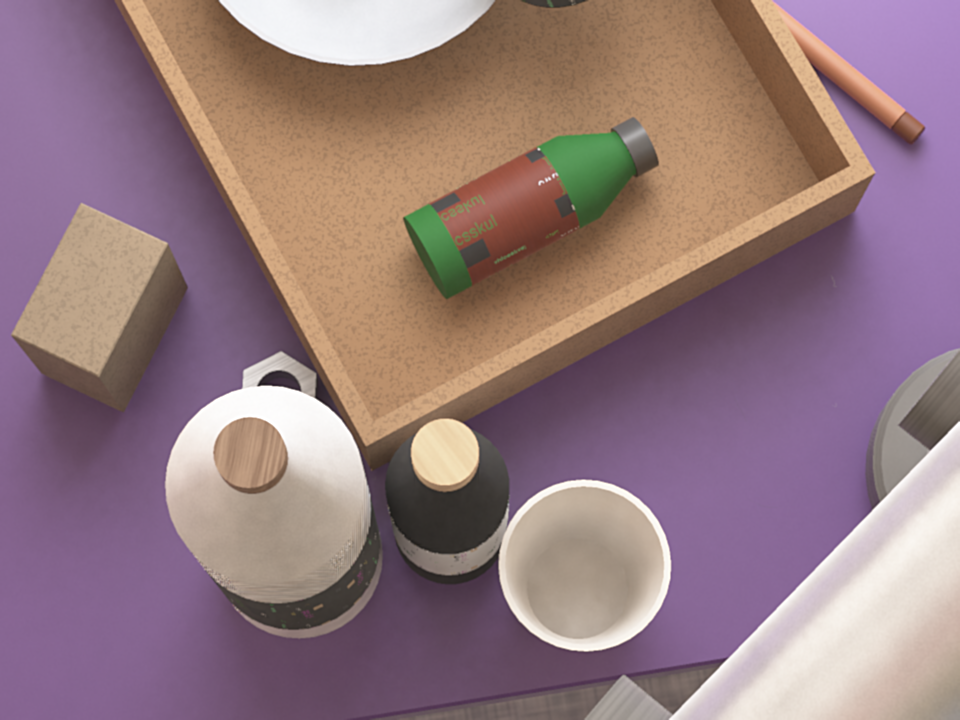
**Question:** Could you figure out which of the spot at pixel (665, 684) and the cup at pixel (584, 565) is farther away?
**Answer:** That's the spot at pixel (665, 684).

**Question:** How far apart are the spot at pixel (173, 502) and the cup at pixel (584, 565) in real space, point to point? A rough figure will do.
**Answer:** Estimated: 30 centimetres.

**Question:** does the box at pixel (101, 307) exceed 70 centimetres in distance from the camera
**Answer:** yep

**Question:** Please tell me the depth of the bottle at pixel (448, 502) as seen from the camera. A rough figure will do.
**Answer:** It's roughly 119 centimetres from the lens.

